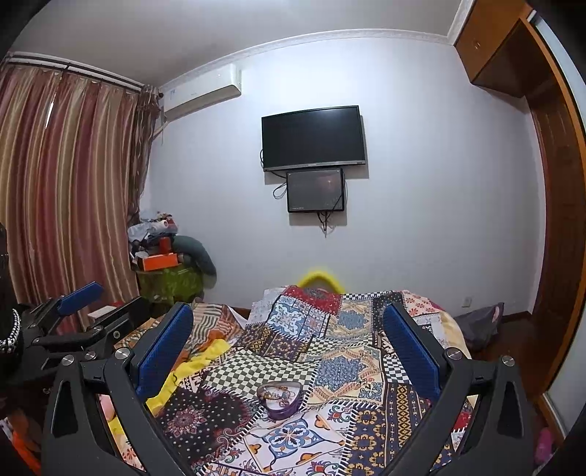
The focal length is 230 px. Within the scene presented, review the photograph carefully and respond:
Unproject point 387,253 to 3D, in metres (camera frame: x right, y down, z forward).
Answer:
(0.716, 0.078, 1.477)

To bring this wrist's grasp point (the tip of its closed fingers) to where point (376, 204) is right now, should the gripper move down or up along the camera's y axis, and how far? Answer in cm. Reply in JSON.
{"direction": "up", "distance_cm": 29.4}

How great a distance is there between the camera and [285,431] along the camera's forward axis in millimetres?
290

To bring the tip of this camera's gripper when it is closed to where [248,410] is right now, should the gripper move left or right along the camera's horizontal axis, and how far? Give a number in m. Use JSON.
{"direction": "left", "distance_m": 0.082}

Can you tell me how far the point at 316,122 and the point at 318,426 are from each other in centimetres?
162.4

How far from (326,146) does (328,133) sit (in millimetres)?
103

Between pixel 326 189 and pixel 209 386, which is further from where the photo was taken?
pixel 326 189

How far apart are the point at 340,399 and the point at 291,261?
134.6 cm

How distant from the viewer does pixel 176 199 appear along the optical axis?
1.93m

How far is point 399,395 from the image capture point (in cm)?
35.3

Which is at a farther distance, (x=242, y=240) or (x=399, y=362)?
(x=242, y=240)

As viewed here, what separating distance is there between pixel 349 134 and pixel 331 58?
748 millimetres

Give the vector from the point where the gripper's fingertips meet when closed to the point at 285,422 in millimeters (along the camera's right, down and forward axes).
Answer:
(-1, 308, 202)

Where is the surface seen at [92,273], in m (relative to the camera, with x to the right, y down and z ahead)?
(-1.543, 0.252, 1.301)

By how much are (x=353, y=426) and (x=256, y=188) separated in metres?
1.62

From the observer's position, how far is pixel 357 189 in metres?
1.48

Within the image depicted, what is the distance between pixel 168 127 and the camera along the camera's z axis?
1890 millimetres

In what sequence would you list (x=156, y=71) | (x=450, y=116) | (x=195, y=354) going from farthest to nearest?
(x=156, y=71) > (x=450, y=116) > (x=195, y=354)

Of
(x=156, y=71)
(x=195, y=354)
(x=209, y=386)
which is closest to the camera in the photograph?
(x=209, y=386)

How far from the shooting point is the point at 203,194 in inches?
72.46

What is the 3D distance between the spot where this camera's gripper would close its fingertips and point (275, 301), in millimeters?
751

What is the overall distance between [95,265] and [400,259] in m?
2.35

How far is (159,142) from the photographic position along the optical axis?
6.372 feet

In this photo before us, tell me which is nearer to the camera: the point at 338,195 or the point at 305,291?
the point at 305,291

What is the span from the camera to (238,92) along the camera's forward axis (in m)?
1.60

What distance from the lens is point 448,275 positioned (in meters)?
1.35

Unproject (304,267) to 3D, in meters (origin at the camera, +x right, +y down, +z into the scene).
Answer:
(0.141, 0.188, 1.673)
